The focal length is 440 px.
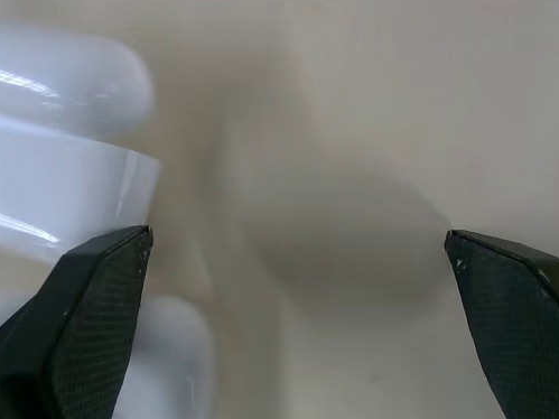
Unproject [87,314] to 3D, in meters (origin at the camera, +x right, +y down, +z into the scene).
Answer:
(-0.029, 0.016, 0.065)

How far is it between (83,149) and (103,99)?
0.42 inches

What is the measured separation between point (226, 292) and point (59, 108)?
0.056m

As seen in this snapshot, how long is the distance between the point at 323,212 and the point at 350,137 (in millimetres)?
19

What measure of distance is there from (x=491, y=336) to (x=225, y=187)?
6.5 cm

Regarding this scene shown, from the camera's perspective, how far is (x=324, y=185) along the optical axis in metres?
0.106

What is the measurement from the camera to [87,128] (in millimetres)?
87

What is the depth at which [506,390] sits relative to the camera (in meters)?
0.076

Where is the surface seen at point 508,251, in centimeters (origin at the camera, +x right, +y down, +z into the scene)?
(4.0, 0.7, 7.9)

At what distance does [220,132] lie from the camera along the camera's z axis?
0.109m

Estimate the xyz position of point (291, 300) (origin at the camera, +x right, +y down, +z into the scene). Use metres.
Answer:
(0.003, 0.022, 0.107)

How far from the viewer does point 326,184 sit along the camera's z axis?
0.106 m

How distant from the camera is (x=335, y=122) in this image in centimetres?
10.6

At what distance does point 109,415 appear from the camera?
7.3 cm

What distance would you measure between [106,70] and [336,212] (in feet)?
0.192

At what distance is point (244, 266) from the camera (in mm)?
108

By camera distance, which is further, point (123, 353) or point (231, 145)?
point (231, 145)

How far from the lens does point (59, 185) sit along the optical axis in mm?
86
